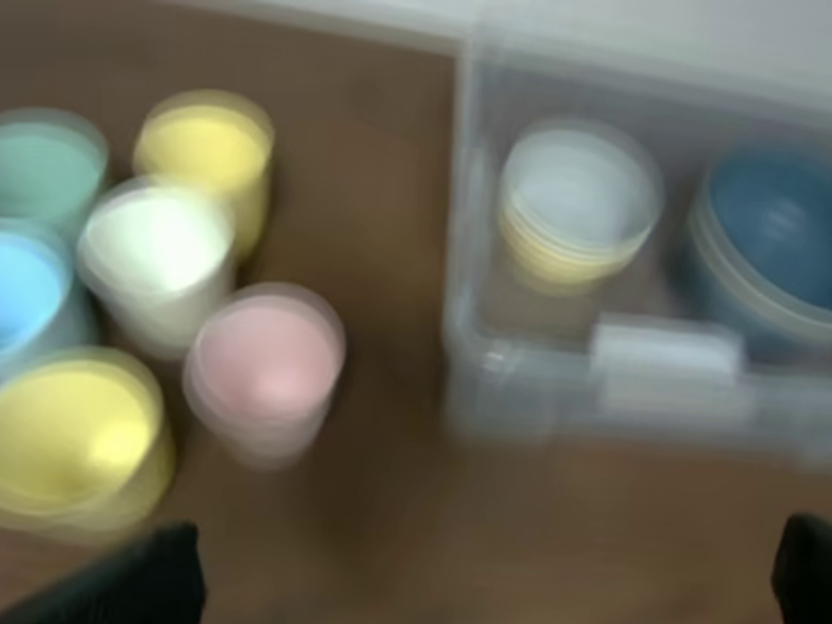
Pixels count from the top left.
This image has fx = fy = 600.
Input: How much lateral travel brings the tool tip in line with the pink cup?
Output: 5.3 inches left
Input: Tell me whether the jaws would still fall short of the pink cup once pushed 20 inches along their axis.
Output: no
